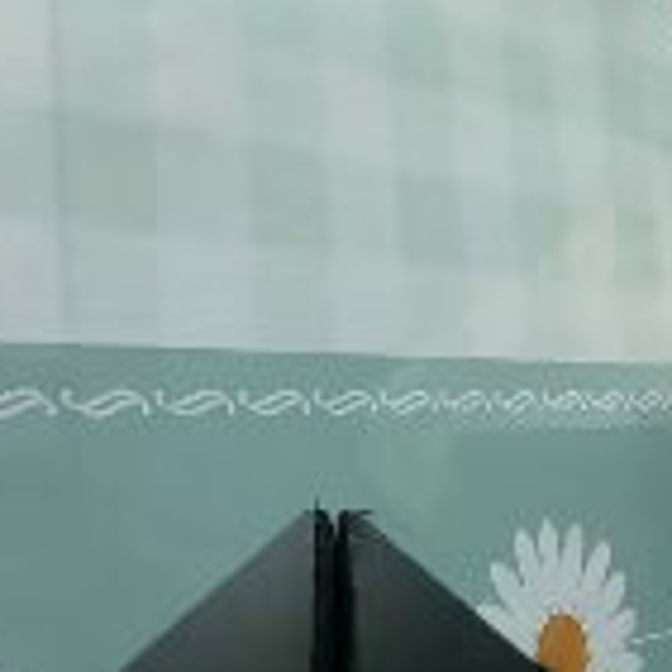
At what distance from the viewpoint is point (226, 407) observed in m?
0.400

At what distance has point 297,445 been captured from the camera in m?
0.418

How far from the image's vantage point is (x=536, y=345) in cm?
52.4

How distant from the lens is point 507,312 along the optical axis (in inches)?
20.20

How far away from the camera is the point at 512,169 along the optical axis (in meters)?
0.532

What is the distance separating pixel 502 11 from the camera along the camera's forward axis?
0.544 meters

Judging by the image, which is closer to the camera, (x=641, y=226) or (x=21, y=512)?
(x=21, y=512)

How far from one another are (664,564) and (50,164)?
1.201 feet

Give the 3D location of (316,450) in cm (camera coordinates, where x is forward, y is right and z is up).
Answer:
(42.4, -0.7, -4.2)

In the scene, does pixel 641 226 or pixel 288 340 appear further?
pixel 641 226

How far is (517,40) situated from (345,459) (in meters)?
0.236

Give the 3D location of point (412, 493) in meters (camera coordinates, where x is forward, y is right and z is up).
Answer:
(0.453, 0.030, -0.063)

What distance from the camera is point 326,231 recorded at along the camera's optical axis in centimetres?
44.6

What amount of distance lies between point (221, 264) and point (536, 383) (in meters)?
0.178

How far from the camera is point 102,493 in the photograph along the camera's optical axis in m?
0.362

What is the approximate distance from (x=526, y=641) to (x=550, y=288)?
16.3 cm

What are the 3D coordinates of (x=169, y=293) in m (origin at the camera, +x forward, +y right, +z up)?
(0.391, -0.057, 0.015)

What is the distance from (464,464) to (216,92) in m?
0.181

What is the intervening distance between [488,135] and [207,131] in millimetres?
161

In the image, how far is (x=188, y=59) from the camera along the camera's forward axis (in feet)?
1.355

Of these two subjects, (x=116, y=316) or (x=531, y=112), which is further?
(x=531, y=112)
